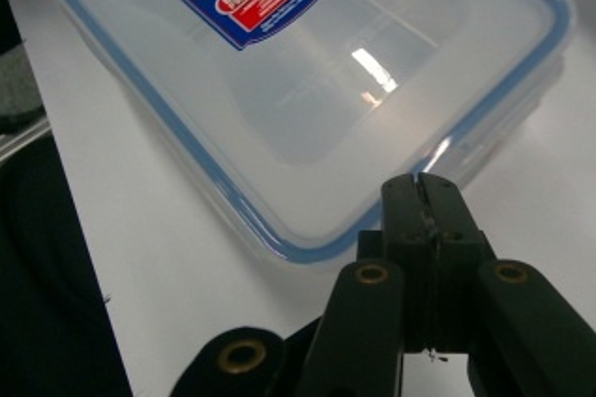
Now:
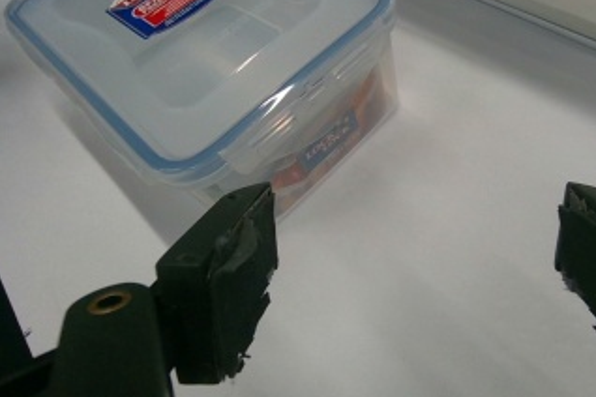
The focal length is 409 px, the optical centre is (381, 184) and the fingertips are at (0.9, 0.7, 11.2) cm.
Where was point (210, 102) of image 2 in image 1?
[341, 156]
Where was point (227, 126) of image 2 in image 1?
[368, 195]
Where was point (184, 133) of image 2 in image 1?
[310, 203]
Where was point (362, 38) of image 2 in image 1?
[533, 80]
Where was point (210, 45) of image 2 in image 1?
[330, 67]
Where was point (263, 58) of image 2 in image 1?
[407, 92]
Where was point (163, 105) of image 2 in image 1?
[278, 159]
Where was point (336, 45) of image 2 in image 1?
[497, 88]
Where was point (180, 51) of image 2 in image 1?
[289, 73]
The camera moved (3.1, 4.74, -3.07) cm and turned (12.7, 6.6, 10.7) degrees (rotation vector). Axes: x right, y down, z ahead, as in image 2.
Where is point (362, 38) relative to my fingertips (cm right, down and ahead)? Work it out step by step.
Match in image 1: (533, 80)
Lens distortion: small
Corrected for the turn = (533, 80) rotated by (-12.7, -6.6, -10.7) degrees = (465, 154)
Shift in y = 154 - 38 = 116 px
Pixels from centre = 154 - 184 = -30 px
Depth = (focal length * move down - pixels from centre * move ahead) / shift = (409 * 4.74 - (-30) * (-3.07)) / 116 = (1938.66 - 92.1) / 116 = 1846.56 / 116 = 15.9 cm
Right of the camera = (x - centre x) * depth / focal length = (362 - 381) * 15.9 / 409 = -0.7 cm
Down from the camera = (y - centre y) * depth / focal length = (38 - 184) * 15.9 / 409 = -5.7 cm
From the fingertips = (right, down, depth) - fingertips = (-0.7, -5.7, 15.9) - (0.9, 0.7, 11.2) = (-1.6, -6.4, 4.7) cm
Would the fingertips close on that exact spot? no
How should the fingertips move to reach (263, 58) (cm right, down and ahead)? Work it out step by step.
Match in image 1: (407, 92)
Lens distortion: small
Corrected for the turn = (407, 92) rotated by (-12.7, -6.6, -10.7) degrees = (351, 185)
Shift in y = 185 - 58 = 127 px
Pixels from centre = 185 - 184 = 1 px
Depth = (focal length * move down - pixels from centre * move ahead) / shift = (409 * 4.74 - 1 * (-3.07)) / 127 = (1938.66 - (-3.07)) / 127 = 1941.73 / 127 = 15.3 cm
Right of the camera = (x - centre x) * depth / focal length = (263 - 381) * 15.3 / 409 = -4.4 cm
Down from the camera = (y - centre y) * depth / focal length = (58 - 184) * 15.3 / 409 = -4.7 cm
From the fingertips = (right, down, depth) - fingertips = (-4.4, -4.7, 15.3) - (0.9, 0.7, 11.2) = (-5.3, -5.4, 4.1) cm
Would the fingertips close on that exact spot? no
